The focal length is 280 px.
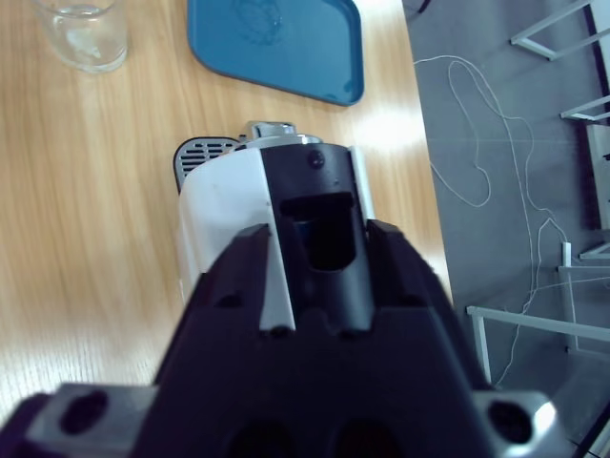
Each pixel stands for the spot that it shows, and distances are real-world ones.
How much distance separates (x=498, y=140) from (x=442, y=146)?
603 millimetres

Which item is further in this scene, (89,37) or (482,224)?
(482,224)

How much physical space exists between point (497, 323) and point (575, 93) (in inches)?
99.99

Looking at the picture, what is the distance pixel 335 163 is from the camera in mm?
136

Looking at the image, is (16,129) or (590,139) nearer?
(16,129)

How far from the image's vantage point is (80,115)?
0.857 ft

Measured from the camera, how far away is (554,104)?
94.15 inches

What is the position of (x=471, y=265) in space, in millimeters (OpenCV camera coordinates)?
(959, 136, 1711)

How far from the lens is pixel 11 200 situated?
9.24 inches

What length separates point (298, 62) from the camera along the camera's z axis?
0.38m

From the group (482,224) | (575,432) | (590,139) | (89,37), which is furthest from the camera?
(590,139)

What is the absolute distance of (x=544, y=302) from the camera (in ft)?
6.95

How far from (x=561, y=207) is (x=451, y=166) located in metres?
1.45

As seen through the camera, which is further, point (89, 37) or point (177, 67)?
point (177, 67)

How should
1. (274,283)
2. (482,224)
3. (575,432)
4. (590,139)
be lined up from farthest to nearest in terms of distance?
(590,139), (575,432), (482,224), (274,283)

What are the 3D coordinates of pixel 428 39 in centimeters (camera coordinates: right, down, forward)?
(67.2, -118.3, 163.1)

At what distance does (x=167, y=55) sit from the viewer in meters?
0.30

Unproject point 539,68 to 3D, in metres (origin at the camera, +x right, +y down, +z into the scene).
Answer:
(1.896, -1.461, 2.302)

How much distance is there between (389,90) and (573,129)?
3232mm

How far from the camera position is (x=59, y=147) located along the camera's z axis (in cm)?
25.3

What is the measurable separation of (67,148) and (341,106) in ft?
1.07

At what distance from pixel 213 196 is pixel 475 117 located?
2149mm

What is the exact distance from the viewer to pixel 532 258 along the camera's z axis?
2.07 meters
